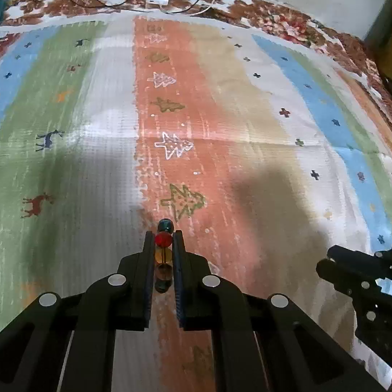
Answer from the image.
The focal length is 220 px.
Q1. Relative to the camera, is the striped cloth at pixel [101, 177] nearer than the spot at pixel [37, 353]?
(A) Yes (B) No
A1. (B) No

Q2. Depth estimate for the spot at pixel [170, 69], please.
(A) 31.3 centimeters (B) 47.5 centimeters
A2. (A) 31.3 centimeters

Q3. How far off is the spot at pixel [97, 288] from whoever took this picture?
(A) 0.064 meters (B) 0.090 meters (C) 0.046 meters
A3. (A) 0.064 meters

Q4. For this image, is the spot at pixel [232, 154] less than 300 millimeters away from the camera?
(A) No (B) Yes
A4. (B) Yes

